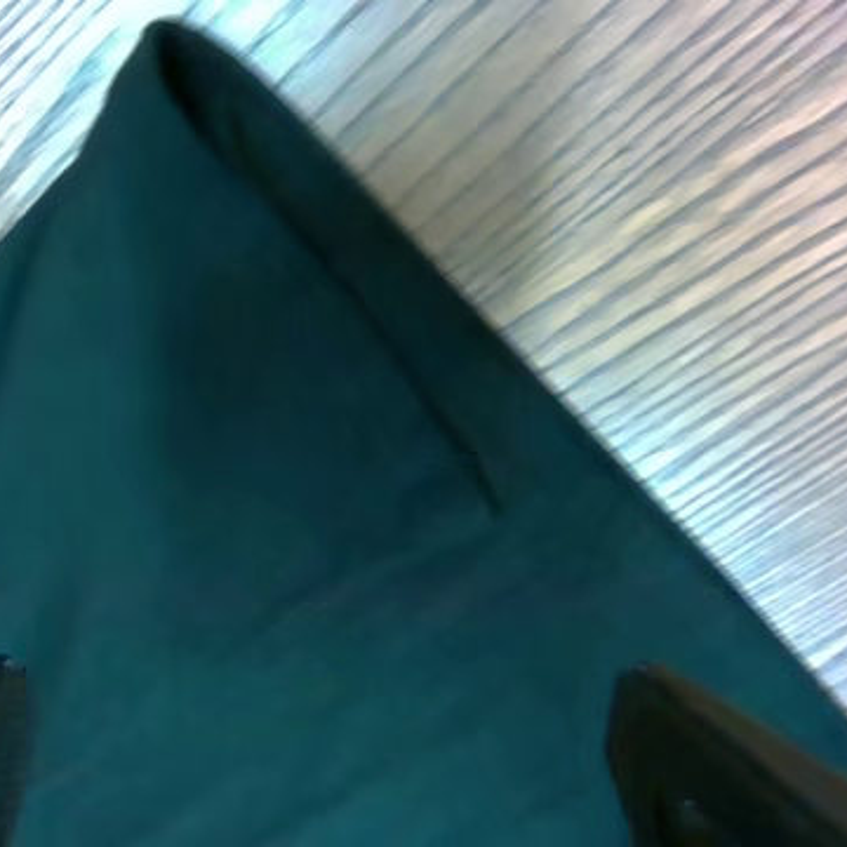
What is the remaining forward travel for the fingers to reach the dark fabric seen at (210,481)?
130 millimeters
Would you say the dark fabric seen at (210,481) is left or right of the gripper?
Left
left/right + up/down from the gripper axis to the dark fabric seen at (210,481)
34 millimeters to the left, then 42 millimeters down
